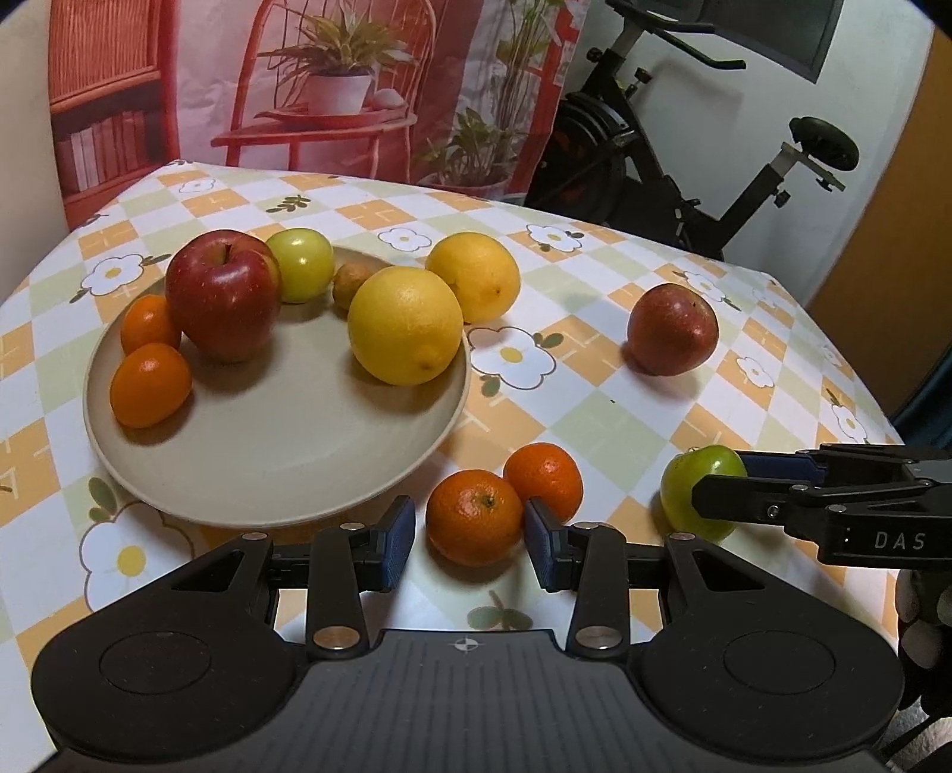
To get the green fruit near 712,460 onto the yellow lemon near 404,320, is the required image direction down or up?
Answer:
up
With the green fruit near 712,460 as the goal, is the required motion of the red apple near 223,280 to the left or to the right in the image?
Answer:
right
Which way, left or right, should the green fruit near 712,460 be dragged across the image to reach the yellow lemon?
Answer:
left
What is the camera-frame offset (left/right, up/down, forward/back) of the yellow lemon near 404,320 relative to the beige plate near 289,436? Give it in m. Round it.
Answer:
right: 0.05, then up: 0.05, then forward: 0.00
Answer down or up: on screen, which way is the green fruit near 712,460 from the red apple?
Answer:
down
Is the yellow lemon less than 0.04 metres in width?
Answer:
No
